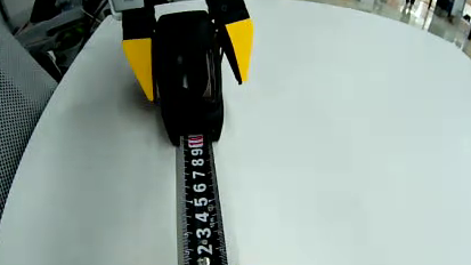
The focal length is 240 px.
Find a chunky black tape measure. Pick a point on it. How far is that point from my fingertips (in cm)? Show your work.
Where the fingertips would meet: at (215, 263), depth ~ 12.5 cm
Chunky black tape measure: at (203, 264), depth ~ 12.0 cm
Ahead = object depth - fingertip depth = 12.0 - 12.5 = -0.5 cm
Right of the fingertips ~ -0.7 cm
Down from the fingertips ~ -0.2 cm
Distance = sqrt(ahead**2 + right**2 + down**2) = sqrt((-0.5)**2 + (-0.7)**2 + (-0.2)**2) = 0.9 cm
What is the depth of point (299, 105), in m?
0.214
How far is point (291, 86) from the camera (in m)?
0.233
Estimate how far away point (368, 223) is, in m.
0.140
